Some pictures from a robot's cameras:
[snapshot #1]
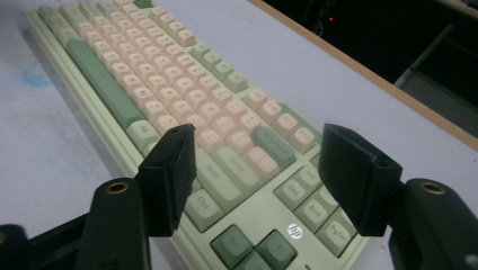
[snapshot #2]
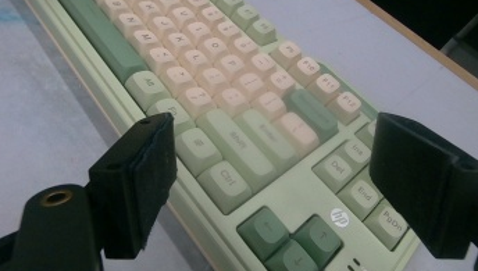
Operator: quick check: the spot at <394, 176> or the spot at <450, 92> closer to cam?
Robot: The spot at <394, 176>, by the look of it.
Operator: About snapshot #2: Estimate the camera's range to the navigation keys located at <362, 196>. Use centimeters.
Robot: I'd estimate 16.0 centimetres.
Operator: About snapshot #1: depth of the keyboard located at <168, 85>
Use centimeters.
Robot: It's 21.6 centimetres away.
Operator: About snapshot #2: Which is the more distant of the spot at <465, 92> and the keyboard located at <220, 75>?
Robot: The more distant is the spot at <465, 92>.
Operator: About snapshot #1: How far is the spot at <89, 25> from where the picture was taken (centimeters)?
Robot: About 24.7 centimetres.
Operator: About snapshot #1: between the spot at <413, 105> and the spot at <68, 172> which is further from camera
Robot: That's the spot at <413, 105>.
